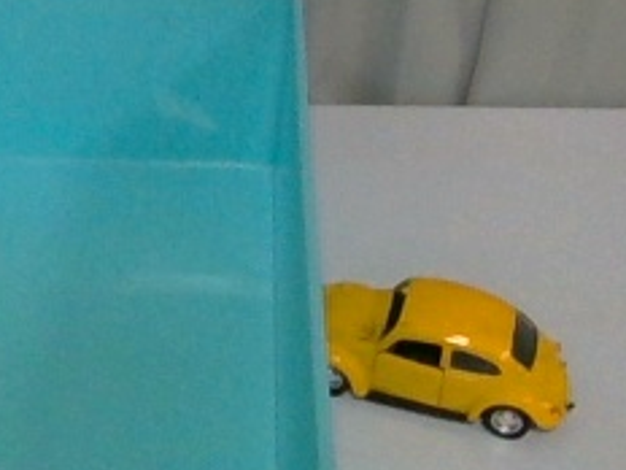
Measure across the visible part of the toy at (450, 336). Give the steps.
True size ≈ 4.9 cm
Edge pixels: (431, 409), (465, 284)
Size in pixels = √((465 − 431)² + (409 − 284)²) = 130 px
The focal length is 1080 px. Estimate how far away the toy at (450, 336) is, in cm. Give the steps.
Depth = focal length × true size / size in pixels = 1080 × 4.9 / 130 = 40.7 cm
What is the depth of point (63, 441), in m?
0.402
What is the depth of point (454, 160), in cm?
56.6
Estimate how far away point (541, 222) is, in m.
0.524
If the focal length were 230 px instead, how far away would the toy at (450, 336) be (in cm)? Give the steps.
Depth = focal length × true size / size in pixels = 230 × 4.9 / 130 = 8.7 cm
